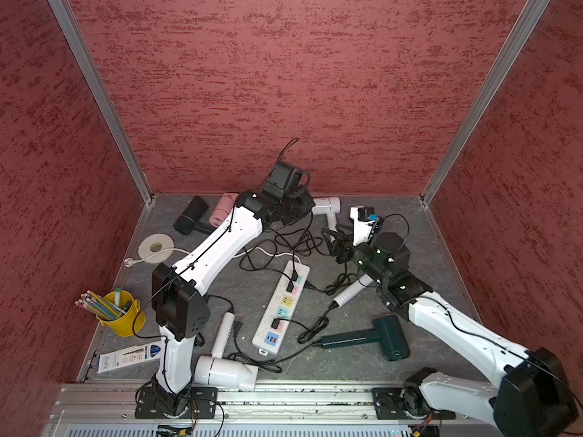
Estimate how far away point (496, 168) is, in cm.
89.1
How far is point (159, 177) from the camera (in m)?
1.194
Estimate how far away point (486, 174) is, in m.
0.926
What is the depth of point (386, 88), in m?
0.908
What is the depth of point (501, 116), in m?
0.872
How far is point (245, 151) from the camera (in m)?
1.082
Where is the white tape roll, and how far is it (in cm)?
(151, 243), 107.2 cm
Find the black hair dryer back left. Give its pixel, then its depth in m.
(186, 222), 1.074 m
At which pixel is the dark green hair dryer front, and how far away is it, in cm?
(387, 328), 83.5 cm
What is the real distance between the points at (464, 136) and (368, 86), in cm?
41.4
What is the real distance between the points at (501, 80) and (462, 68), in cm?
11.9
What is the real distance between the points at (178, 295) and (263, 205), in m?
0.229
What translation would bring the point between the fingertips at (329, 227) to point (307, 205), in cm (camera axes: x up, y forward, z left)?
5.6, -5.8, 6.6
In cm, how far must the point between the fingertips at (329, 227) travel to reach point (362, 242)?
11.4
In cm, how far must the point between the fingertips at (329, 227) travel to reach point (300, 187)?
14.0
